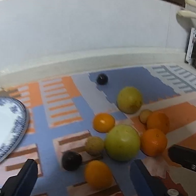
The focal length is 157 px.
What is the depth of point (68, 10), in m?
0.333
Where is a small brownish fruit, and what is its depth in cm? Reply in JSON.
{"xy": [94, 145], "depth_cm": 20.7}
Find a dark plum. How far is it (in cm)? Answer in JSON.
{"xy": [71, 161], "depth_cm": 19.2}
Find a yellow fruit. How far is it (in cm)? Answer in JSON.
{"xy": [129, 100], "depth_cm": 26.4}
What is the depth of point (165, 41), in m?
0.483
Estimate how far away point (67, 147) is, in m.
0.233
